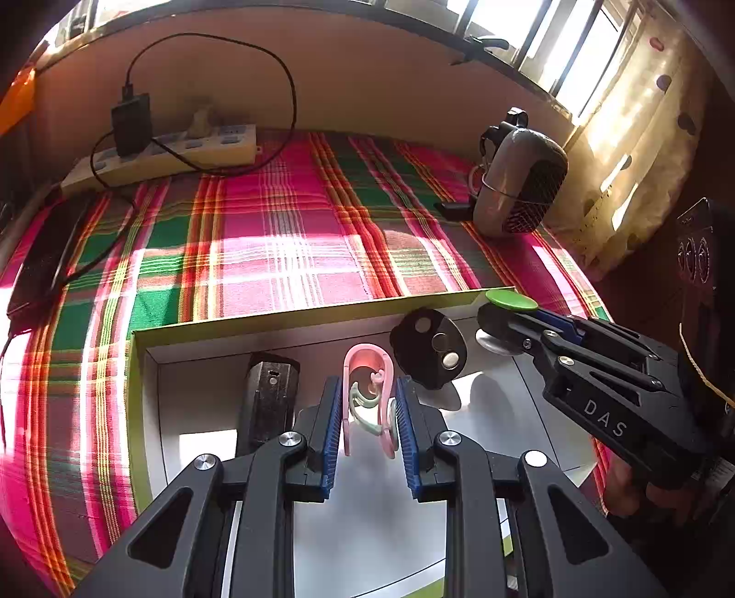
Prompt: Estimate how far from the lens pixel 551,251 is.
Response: 34.6 centimeters

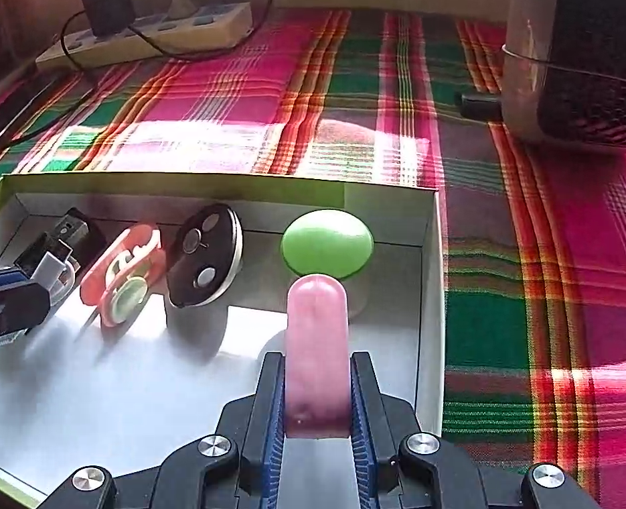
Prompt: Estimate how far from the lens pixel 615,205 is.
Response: 20.0 centimeters

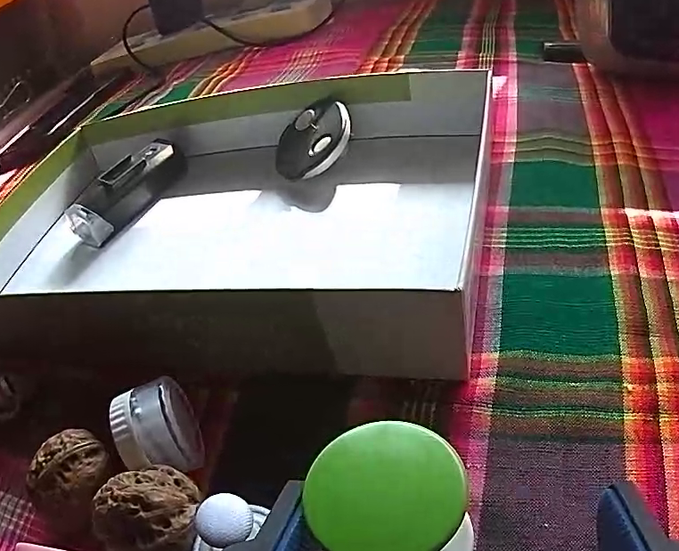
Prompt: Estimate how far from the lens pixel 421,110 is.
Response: 25.2 centimeters

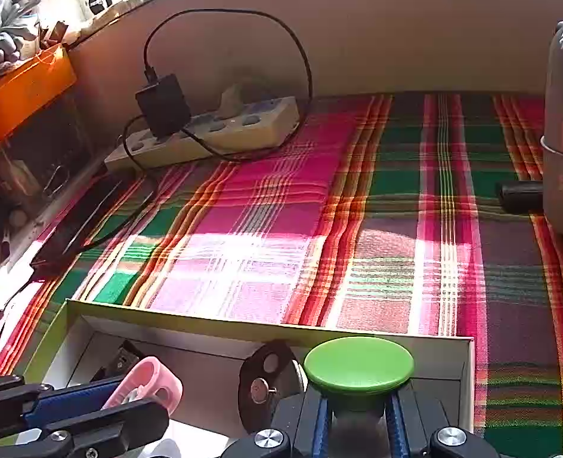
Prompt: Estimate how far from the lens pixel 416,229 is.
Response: 22.1 centimeters

